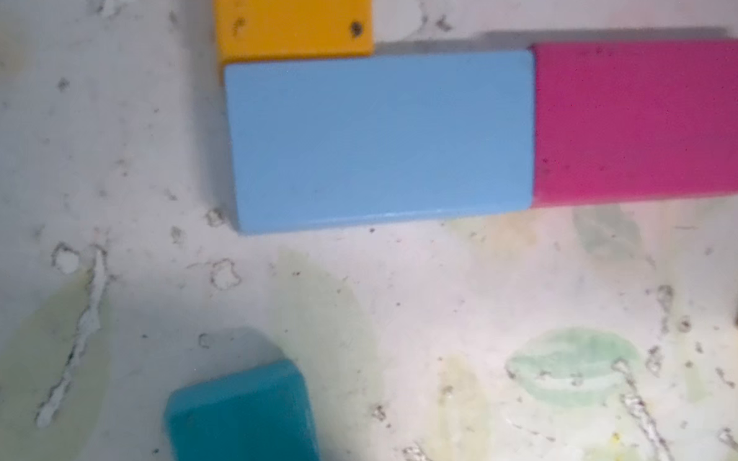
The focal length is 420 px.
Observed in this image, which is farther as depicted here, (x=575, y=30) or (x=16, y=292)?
(x=575, y=30)

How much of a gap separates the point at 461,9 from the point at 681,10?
0.05 metres

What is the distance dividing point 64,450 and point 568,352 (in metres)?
0.12

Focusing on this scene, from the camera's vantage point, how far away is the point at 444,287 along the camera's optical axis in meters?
0.10

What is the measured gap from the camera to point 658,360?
0.12 m

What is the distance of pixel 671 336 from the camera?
12.0 centimetres

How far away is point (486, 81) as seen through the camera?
0.09m

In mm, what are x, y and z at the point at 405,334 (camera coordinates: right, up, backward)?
(8, -23, -99)

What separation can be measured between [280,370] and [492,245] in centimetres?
5.7

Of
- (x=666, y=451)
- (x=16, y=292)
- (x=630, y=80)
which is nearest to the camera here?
(x=16, y=292)

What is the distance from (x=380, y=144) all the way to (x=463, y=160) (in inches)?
0.65

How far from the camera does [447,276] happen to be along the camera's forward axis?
0.10 m

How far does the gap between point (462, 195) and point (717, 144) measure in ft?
0.18

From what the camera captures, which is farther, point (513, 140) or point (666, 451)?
point (666, 451)

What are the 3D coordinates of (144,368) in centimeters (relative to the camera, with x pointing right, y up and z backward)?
(-4.9, -2.8, -8.2)

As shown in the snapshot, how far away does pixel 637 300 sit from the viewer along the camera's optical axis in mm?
117

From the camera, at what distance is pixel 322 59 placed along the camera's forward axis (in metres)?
0.08

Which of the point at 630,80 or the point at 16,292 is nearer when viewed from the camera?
the point at 16,292

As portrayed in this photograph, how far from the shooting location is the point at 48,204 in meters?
0.08

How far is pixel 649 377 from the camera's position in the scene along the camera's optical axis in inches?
4.68

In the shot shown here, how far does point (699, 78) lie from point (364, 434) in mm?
96

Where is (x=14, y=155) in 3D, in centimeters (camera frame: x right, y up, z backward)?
(-7.1, 1.5, -7.5)

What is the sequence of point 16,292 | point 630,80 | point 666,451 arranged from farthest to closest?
point 666,451 → point 630,80 → point 16,292
